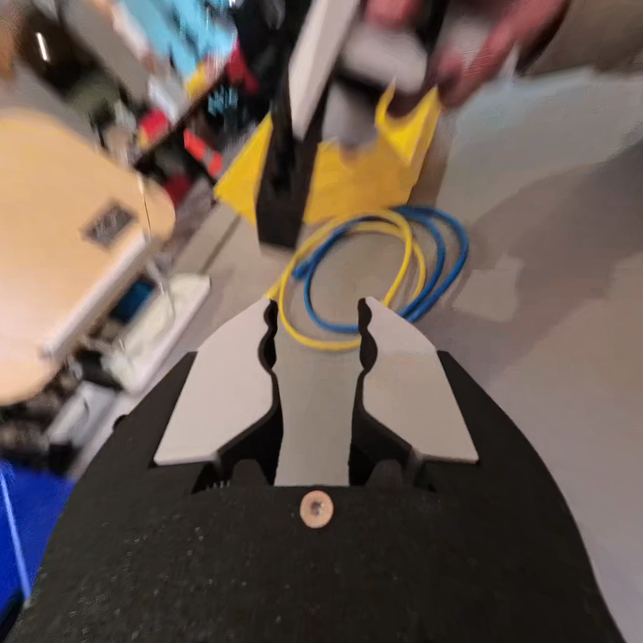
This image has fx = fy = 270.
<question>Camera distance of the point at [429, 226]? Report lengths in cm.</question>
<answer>About 27.6 cm.</answer>
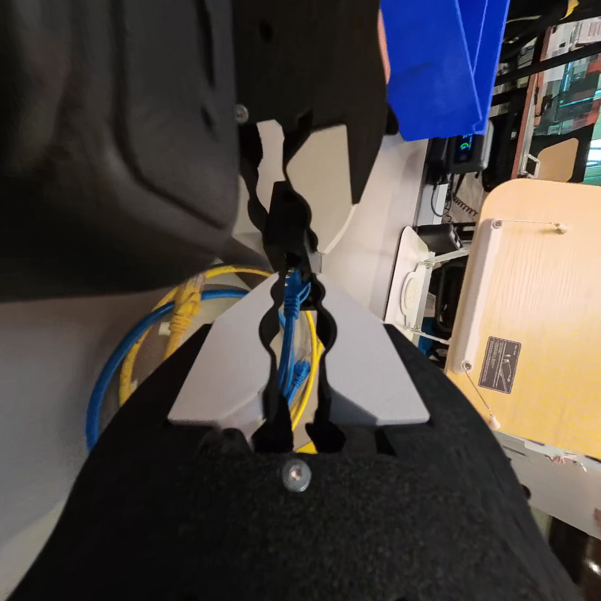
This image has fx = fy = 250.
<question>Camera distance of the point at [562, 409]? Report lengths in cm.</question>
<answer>About 32.5 cm.</answer>
